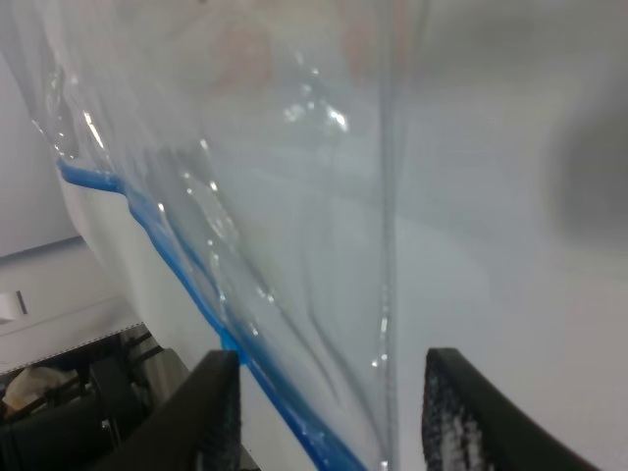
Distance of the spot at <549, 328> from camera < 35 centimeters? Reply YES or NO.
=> YES
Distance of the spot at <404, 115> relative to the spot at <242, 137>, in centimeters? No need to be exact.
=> I'd say 10 centimeters.
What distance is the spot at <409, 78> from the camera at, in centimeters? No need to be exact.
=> Approximately 16 centimeters.
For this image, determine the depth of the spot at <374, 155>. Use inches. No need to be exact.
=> The camera is 7 inches from the spot at <374, 155>.
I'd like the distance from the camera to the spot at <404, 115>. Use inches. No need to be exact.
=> It's roughly 6 inches from the lens.
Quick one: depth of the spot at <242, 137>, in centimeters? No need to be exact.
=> About 25 centimeters.
